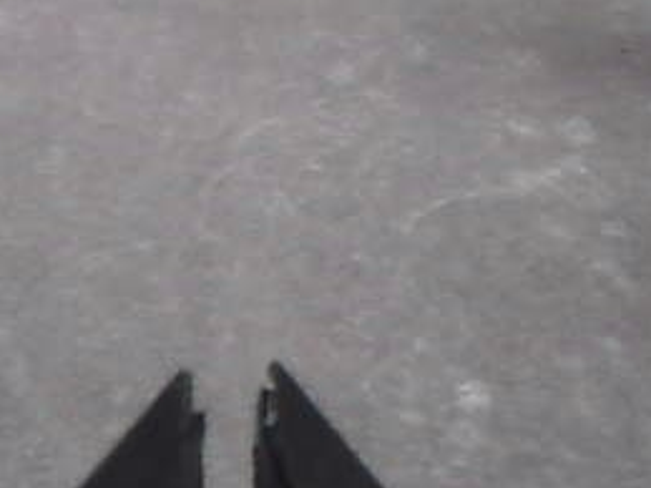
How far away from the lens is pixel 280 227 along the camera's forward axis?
335mm

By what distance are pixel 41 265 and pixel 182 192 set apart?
55 mm

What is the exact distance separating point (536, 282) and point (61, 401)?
0.477 ft

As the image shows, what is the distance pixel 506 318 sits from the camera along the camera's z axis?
12.83 inches

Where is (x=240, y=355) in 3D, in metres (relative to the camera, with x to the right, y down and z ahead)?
(-0.022, 0.028, 0.291)

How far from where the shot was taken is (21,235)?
307 mm

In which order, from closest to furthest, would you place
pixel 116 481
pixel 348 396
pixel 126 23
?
pixel 116 481
pixel 348 396
pixel 126 23

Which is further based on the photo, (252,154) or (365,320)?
(252,154)

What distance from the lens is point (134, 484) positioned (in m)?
0.10

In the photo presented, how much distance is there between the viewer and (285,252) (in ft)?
1.07

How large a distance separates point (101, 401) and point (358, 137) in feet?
0.49

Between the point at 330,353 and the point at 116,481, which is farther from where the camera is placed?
the point at 330,353

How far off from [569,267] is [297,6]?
6.52 inches

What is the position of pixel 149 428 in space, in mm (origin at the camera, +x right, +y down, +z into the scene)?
(-17, 18, 111)

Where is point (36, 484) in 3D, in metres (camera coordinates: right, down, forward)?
(-0.062, 0.051, 0.247)

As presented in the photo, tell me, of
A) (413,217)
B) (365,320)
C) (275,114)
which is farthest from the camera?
(275,114)

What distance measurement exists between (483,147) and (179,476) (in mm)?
305

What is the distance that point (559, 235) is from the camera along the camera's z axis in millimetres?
364

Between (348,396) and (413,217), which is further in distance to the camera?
(413,217)

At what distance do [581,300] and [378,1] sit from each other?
0.593ft

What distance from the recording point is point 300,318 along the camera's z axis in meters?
0.31

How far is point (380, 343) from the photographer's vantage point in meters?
0.31

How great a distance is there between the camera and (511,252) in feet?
1.15
